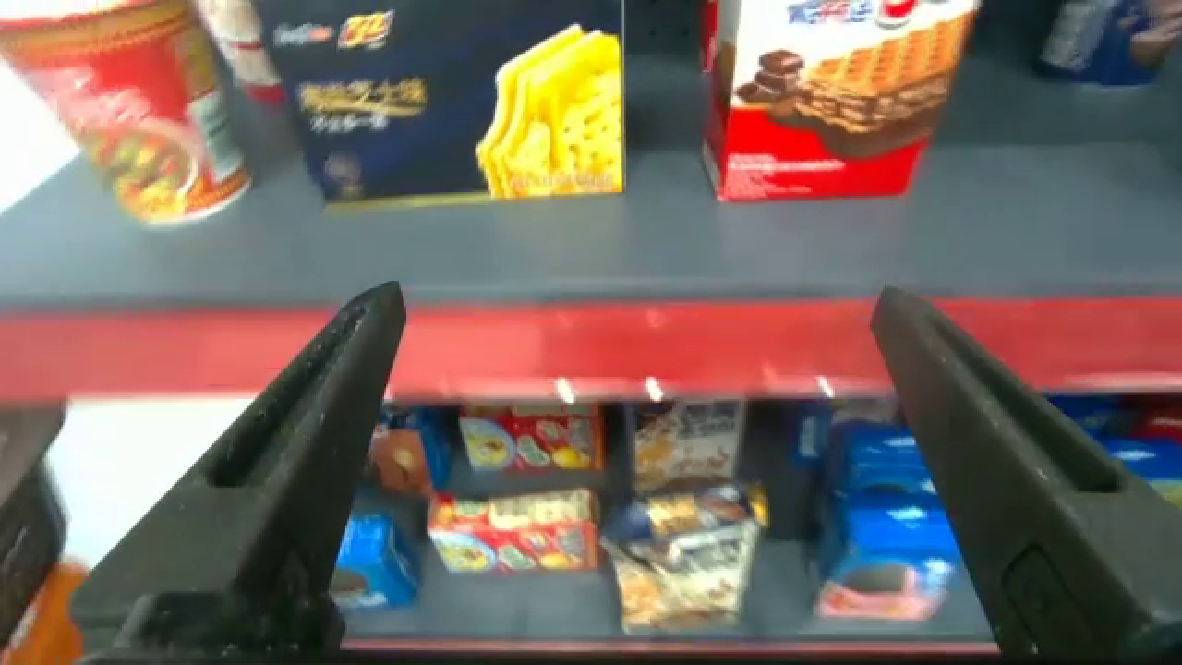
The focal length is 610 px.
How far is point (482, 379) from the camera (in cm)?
27.3
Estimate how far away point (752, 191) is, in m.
0.31
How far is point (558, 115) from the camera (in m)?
0.29
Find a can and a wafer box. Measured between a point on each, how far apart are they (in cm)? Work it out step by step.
Can: at (113, 58), depth ≈ 26.0 cm
Wafer box: at (457, 93), depth ≈ 28.2 cm
Gap across the image ≈ 14.3 cm
Depth gap = 28.2 - 26.0 = 2.2 cm
Distance = √(gap across the image² + depth gap²) = √(14.3² + 2.2²) = 14.5 cm
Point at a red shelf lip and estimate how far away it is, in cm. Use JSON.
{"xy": [789, 350], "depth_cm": 26.7}
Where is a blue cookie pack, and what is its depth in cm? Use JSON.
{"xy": [375, 579], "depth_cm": 54.1}
